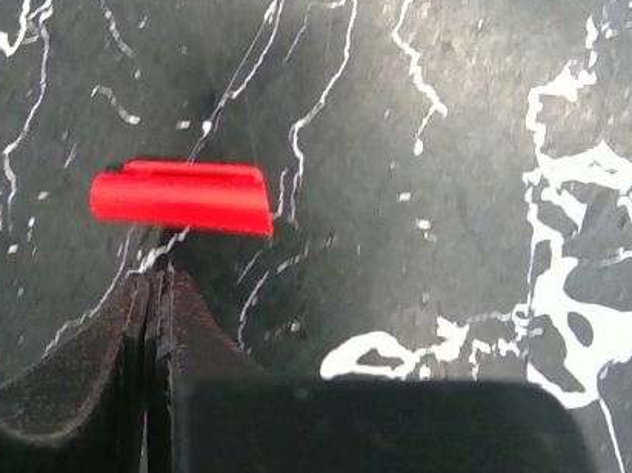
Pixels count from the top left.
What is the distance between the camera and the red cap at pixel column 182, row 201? Maybe 144 millimetres.
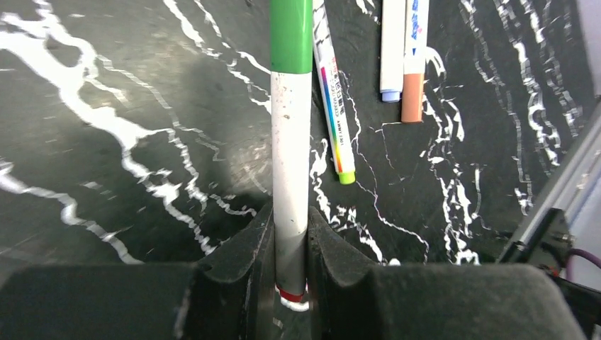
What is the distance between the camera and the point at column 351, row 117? Maybe 180 millimetres.
